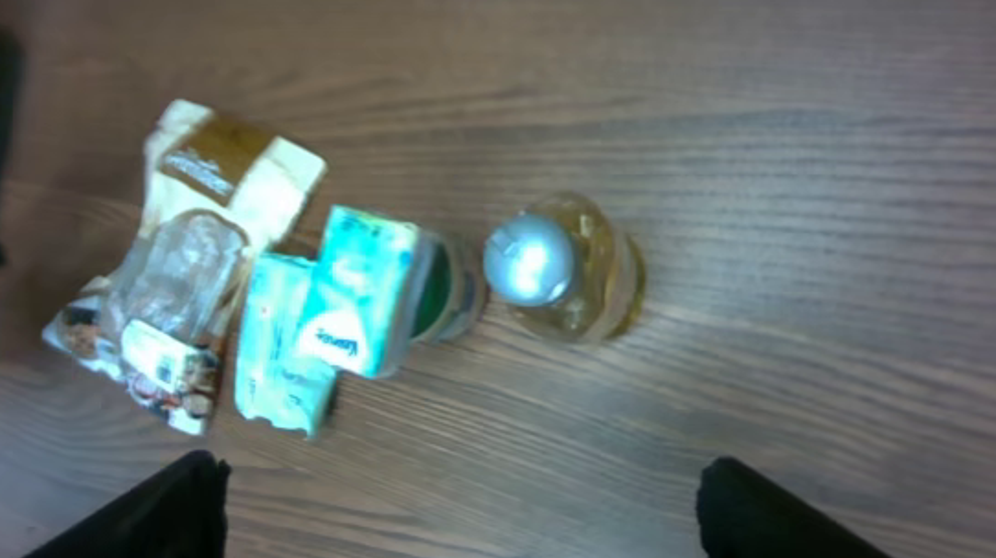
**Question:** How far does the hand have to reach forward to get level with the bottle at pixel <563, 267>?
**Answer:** approx. 10.7 centimeters

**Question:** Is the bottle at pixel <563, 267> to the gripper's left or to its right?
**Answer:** right

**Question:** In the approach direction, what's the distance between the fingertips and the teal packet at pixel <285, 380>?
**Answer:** approx. 25.3 centimeters

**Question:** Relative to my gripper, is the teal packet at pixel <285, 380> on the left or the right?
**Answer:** left

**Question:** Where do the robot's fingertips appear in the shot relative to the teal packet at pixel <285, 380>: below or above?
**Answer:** below

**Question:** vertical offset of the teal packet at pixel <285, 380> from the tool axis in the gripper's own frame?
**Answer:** down 16.0 centimeters

